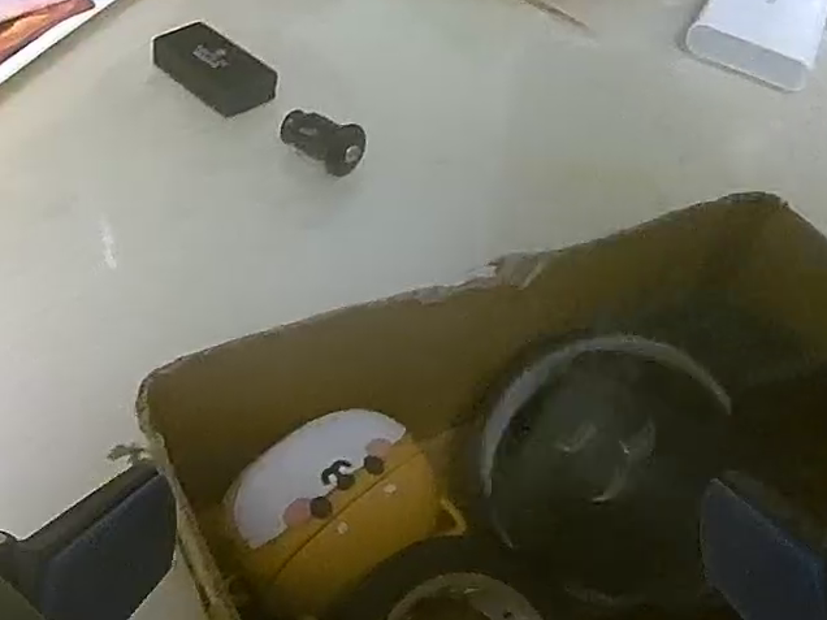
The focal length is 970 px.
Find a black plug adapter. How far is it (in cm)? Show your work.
Pixel: (324, 143)
Edge pixels: (279, 131), (363, 156)
Size in pixels = sqrt((363 - 279)**2 + (156 - 131)**2) = 88 px
Real size ~ 4.2 cm
Distance = focal length * real size / size in pixels = 970 * 4.2 / 88 = 46.3 cm
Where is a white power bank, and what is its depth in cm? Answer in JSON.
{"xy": [753, 20], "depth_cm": 57.3}
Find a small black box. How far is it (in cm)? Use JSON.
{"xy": [215, 64], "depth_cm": 46.7}
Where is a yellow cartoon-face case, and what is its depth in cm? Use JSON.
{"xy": [338, 501], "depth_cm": 25.8}
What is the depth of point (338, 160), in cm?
43.0
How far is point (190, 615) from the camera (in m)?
0.274
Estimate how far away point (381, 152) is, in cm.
45.8
